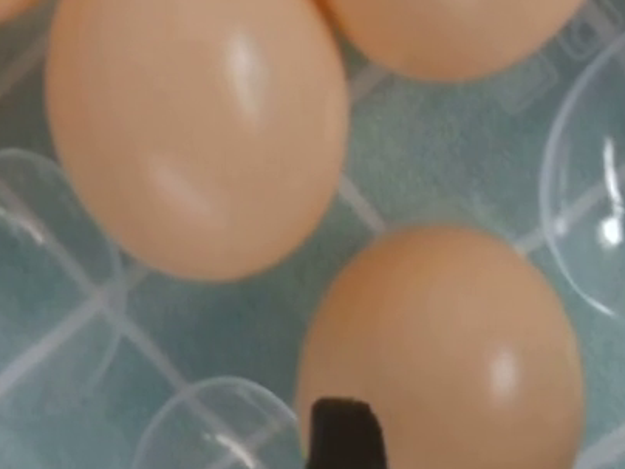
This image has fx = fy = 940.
<question>Let me know the depth of the egg seen at 450,387. A rough figure will do. Don't use digits.</question>
<answer>Fourteen centimetres</answer>
<question>Give me the depth of point 554,123. A rough figure will do. Don't use digits.</question>
<answer>Seventeen centimetres</answer>
<question>From the camera's point of view, how much farther is point 554,178 than point 441,381? A rough figure will do. Don't use digits.</question>
<answer>Four centimetres</answer>
<question>Estimate the distance that separates point 554,178 and the egg seen at 450,387. A rough figure will do. Don't use digits.</question>
<answer>Five centimetres</answer>
<question>Depth to point 509,154, please. A rough figure will do. Don't use digits.</question>
<answer>Seventeen centimetres</answer>
<question>Point 415,158 — depth? A rough figure will do. Don't use digits.</question>
<answer>Seventeen centimetres</answer>
<question>Give an estimate of the distance between point 19,271 and point 187,434. A rough figure will do. Don't use digits.</question>
<answer>Five centimetres</answer>
<question>What's the depth to point 187,434? A rough figure will do. Don't use digits.</question>
<answer>Nineteen centimetres</answer>
